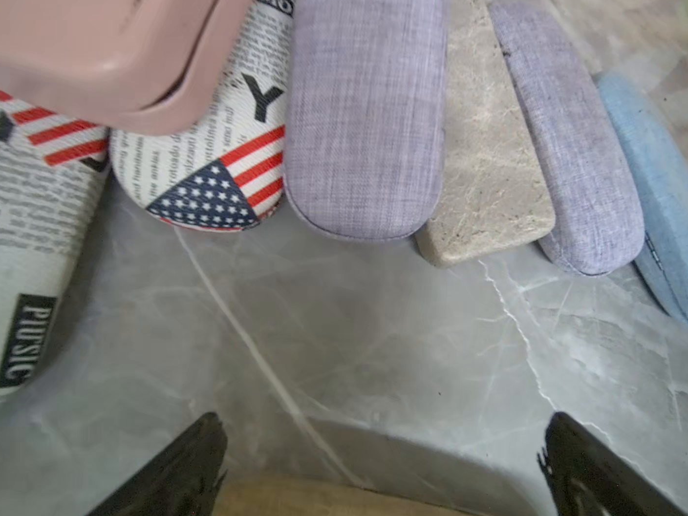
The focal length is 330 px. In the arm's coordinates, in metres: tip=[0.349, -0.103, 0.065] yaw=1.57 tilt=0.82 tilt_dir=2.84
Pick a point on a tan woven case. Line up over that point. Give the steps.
Tan woven case: at (347, 513)
Going straight down, the gripper lands at: (347, 407)
Offset right in the picture ≈ -0.004 m
Offset up in the picture ≈ -0.028 m
Picture right, in the arm's axes = (cos(yaw), sin(yaw)) = (cos(1.57), sin(1.57)) = (0.001, 1.000)
Picture up, in the arm's axes = (-sin(yaw), cos(yaw)) = (-1.000, 0.001)
Move = offset right × picture right + offset up × picture up = -0.004 × (0.001, 1.000) + (-0.028) × (-1.000, 0.001) = (0.028, -0.004) m
Target = tip + move = (0.349, -0.103) + (0.028, -0.004) = (0.377, -0.107) m
Distance to move = √(0.028² + (-0.004)²) = 0.028 m
Lined up before moving (within 0.02 m)? 0.028 ≥ 0.02, so no
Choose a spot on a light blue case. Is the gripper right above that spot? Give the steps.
Light blue case: at (672, 211)
Going straight down, the gripper lands at: (347, 407)
Offset right in the picture ≈ 0.175 m
Offset up in the picture ≈ 0.092 m
Picture right, in the arm's axes = (cos(yaw), sin(yaw)) = (cos(1.57), sin(1.57)) = (0.001, 1.000)
Picture up, in the arm's axes = (-sin(yaw), cos(yaw)) = (-1.000, 0.001)
Move = offset right × picture right + offset up × picture up = 0.175 × (0.001, 1.000) + 0.092 × (-1.000, 0.001) = (-0.092, 0.175) m
Target = tip + move = (0.349, -0.103) + (-0.092, 0.175) = (0.257, 0.072) m
Distance to move = √((-0.092)² + 0.175²) = 0.198 m
Lined up (within 0.02 m)? 0.198 ≥ 0.02, so no
